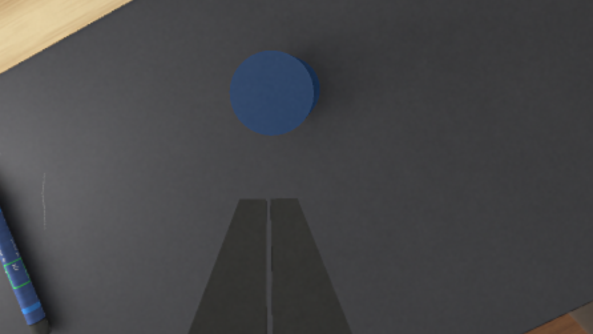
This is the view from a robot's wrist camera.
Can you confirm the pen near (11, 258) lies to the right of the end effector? no
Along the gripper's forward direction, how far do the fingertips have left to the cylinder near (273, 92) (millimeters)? approximately 95 millimeters
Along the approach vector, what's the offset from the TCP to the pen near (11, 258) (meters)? approximately 0.13 meters
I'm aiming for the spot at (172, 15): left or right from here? left
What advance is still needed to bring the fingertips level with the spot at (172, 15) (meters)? approximately 0.18 meters
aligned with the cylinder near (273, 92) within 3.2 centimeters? yes
